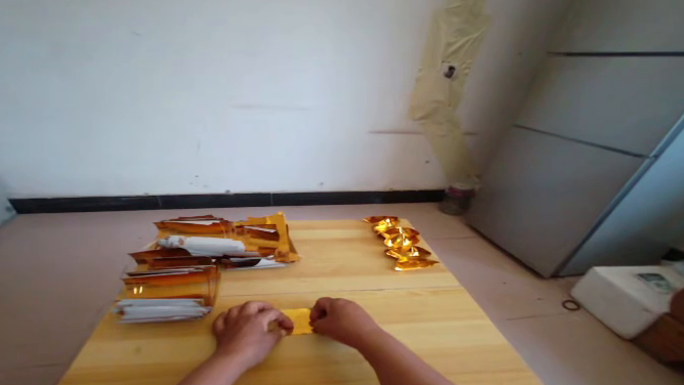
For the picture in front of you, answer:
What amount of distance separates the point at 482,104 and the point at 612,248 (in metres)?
1.04

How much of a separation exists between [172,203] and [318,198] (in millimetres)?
845

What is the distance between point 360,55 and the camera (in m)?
1.53

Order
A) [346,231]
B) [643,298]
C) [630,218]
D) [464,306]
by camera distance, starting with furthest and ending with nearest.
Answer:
[630,218] → [643,298] → [346,231] → [464,306]

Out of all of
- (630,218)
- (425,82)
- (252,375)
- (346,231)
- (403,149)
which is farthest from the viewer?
(403,149)

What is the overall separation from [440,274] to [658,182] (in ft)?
3.63

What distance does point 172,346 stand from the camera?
412mm

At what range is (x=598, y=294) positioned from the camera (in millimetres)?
1194

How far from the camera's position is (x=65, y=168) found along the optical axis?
1559 mm

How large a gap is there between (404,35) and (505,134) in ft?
2.62

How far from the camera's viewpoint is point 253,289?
54.2 centimetres

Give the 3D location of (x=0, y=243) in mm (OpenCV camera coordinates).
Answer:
(-1611, 320, 1382)

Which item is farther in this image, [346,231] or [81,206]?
[81,206]

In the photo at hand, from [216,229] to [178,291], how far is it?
203 millimetres

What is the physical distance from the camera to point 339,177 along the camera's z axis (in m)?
1.82

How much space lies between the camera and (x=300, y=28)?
144.3cm

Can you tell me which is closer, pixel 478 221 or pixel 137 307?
pixel 137 307

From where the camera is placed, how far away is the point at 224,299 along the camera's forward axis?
506mm

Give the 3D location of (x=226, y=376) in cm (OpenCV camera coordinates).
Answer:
(-12.3, 26.1, 31.8)

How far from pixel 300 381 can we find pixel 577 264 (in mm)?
1531

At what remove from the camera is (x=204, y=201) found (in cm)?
180.3

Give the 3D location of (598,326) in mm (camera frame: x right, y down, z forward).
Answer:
(928, 652, 1199)

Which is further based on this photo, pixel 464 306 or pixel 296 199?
pixel 296 199
